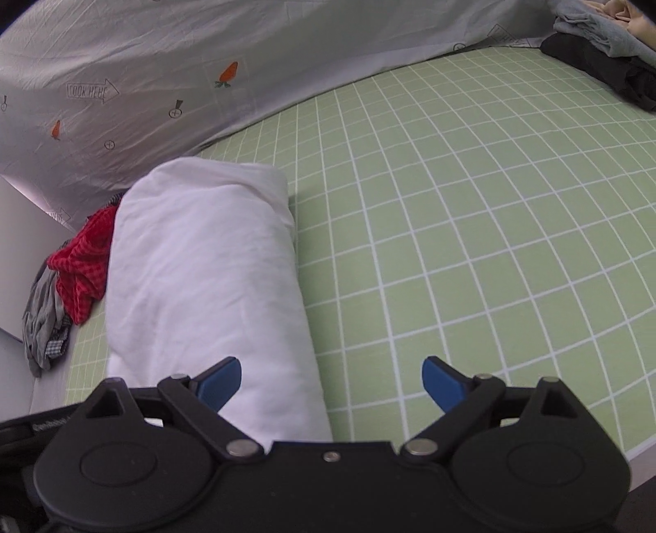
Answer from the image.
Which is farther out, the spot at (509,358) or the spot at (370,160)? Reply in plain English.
The spot at (370,160) is the farther one.
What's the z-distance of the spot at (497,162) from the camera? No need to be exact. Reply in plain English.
The spot at (497,162) sits about 27 centimetres away.
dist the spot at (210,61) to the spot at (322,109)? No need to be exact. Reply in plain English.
Around 24 centimetres, point to point.
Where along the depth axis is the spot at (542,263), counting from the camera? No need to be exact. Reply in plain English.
It's about 20 centimetres away.
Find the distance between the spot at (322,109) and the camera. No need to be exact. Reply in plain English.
It's 46 centimetres away.
